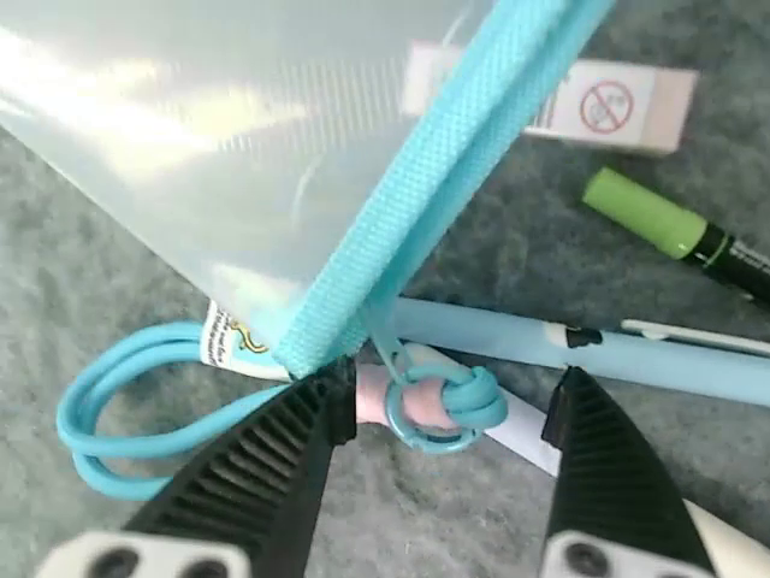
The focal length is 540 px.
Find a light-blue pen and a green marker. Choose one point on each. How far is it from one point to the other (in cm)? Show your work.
Light-blue pen: pixel (542, 343), depth ≈ 13.3 cm
Green marker: pixel (656, 214), depth ≈ 12.4 cm
Difference across the image ≈ 3.8 cm
Depth difference = 13.3 - 12.4 = 0.9 cm
Total distance = sqrt(difference across the image^2 + depth difference^2) = sqrt(3.8^2 + 0.9^2) = 3.9 cm
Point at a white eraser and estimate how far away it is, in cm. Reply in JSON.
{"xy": [602, 102], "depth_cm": 12.7}
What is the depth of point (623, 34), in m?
0.128
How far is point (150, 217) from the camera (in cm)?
16.3
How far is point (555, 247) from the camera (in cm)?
13.8
